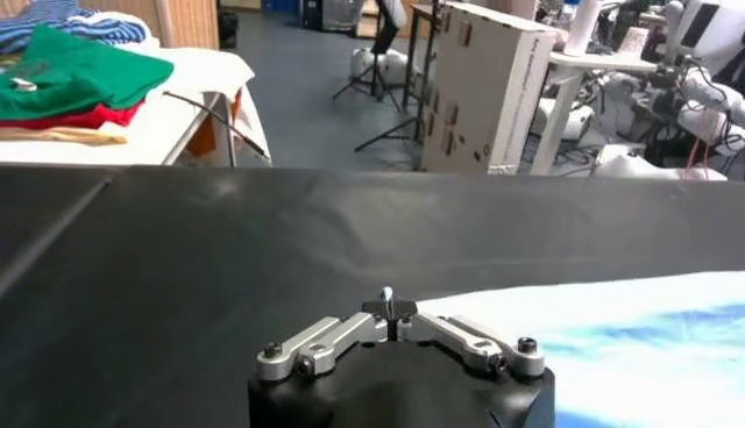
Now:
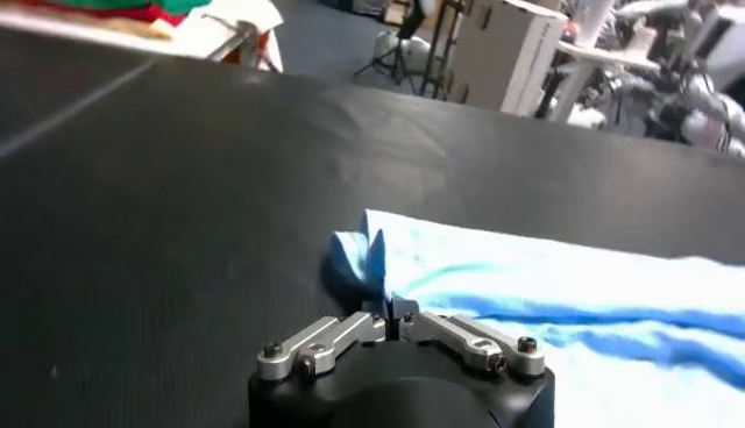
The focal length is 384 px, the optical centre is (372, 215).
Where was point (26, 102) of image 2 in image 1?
out of view
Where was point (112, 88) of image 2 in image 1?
[46, 248]
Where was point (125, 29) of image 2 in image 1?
[67, 138]
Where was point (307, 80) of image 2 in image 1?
[294, 182]
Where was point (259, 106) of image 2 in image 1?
[238, 242]
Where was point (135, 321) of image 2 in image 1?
out of view
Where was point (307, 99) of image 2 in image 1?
[298, 215]
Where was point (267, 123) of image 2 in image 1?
[252, 274]
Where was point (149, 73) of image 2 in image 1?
[96, 209]
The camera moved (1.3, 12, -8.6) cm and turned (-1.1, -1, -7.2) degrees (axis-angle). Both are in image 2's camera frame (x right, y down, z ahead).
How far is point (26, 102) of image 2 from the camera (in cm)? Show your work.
Same point in image 1: out of view, so can't triangulate
Depth ≈ 35.0 cm
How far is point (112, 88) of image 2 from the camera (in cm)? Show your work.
Same point in image 1: (46, 248)
Lens distortion: small
Without the rotation = (46, 248) rotated by (1.1, 1, 7.2) degrees = (56, 200)
Parallax in y = 200 - 88 = 112 px
Pixels from centre = 200 - 215 = -15 px
Depth = (focal length · move down - pixels from centre · move ahead) / parallax = (384 · 12 - (-15) · (-8.6)) / 112 = (4608 - 129) / 112 = 4479 / 112 = 40.0 cm
